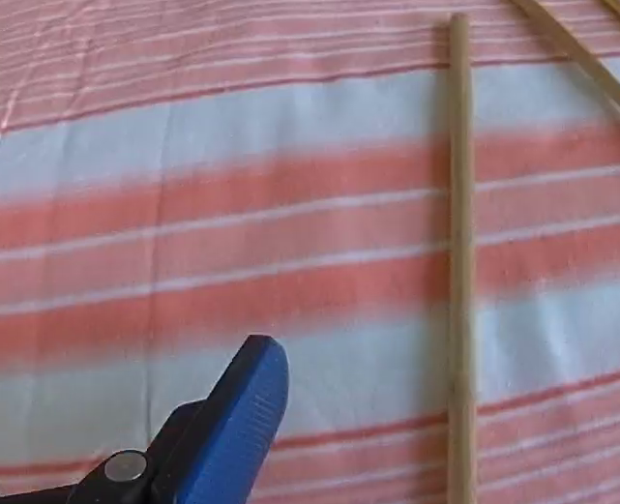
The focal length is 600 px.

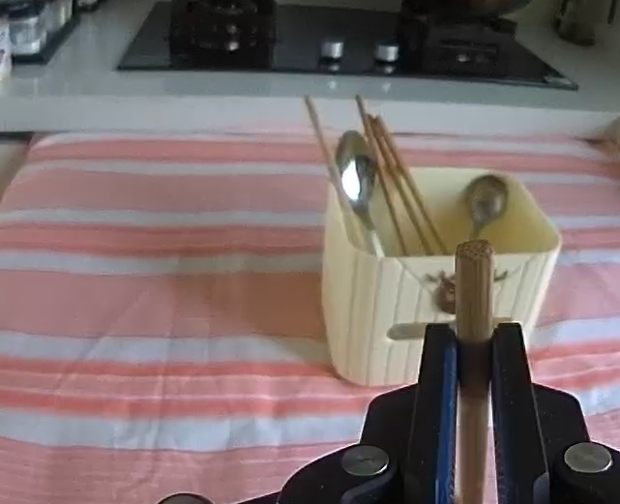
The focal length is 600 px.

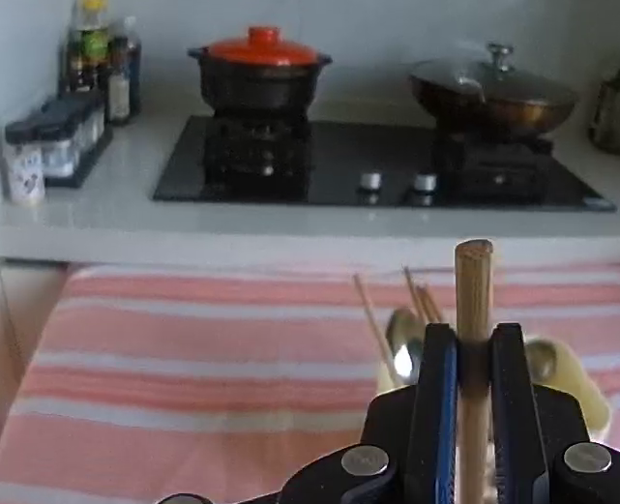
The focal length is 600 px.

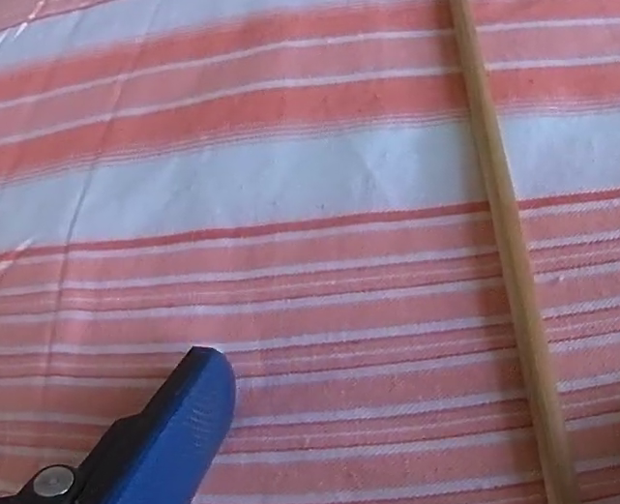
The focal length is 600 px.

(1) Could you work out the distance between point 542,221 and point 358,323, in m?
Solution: 0.047
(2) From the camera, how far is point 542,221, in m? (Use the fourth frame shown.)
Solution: 0.126
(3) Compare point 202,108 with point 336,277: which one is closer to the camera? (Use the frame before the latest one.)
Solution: point 336,277
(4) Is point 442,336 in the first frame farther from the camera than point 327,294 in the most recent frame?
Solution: yes
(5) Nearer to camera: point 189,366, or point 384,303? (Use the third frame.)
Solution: point 189,366
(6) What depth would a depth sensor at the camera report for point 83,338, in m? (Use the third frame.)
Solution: 0.640
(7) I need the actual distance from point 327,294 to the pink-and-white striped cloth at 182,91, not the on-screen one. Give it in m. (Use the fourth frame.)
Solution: 0.081
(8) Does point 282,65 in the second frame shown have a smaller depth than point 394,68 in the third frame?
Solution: yes
